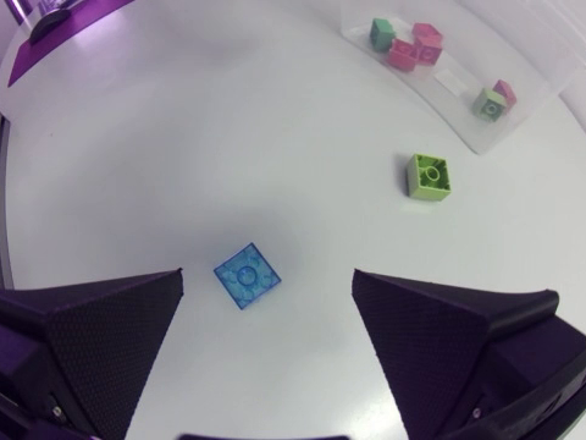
1. Camera-to-point (x=307, y=416) range? Reply in plain English.
In camera coordinates, point (x=307, y=416) has a depth of 0.160 m.
2. I want to know how far point (x=437, y=87) is from the camera. Reply in plain English.
Along the camera's viewing axis, point (x=437, y=87) is 0.230 m out.
3. Checking: how far is point (x=60, y=103) from my camera right now? Reply in plain English.
The distance between the lens and point (x=60, y=103) is 0.249 m.
4. Work out how far point (x=375, y=347) is from the camera's viewpoint. Reply in plain English.
From where the picture was taken, point (x=375, y=347) is about 0.089 m away.
5. Range to point (x=253, y=86)? Reply in plain English.
Point (x=253, y=86) is at a depth of 0.254 m.
6. Let me know the depth of point (x=321, y=10). Reply in plain English.
The camera's distance to point (x=321, y=10) comes out to 0.317 m.
